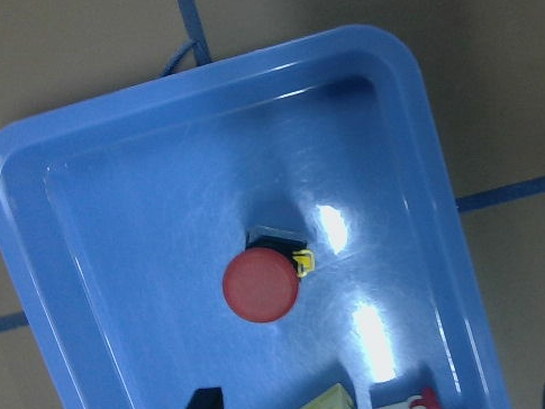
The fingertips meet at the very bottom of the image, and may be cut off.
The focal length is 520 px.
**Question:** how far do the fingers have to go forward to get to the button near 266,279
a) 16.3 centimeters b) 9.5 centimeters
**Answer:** b)

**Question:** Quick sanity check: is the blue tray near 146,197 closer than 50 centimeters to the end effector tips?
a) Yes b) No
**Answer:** a)

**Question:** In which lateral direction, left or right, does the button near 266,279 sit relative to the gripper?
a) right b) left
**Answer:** b)

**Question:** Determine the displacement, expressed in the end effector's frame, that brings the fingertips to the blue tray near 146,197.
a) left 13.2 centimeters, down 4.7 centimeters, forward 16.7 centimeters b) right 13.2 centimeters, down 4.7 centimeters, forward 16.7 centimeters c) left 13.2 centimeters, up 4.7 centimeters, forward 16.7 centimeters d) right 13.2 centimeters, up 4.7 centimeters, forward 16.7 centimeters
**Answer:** c)

